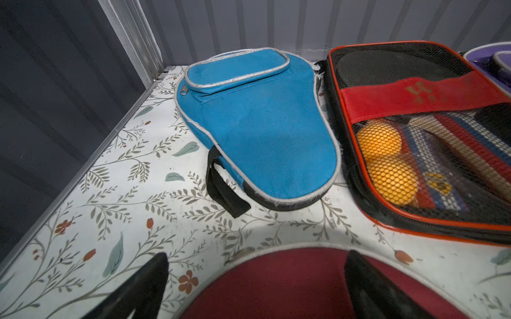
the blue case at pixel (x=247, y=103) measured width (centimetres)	13
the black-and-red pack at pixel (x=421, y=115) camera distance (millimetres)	177
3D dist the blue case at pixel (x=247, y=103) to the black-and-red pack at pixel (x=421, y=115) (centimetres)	18
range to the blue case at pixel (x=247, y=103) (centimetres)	21
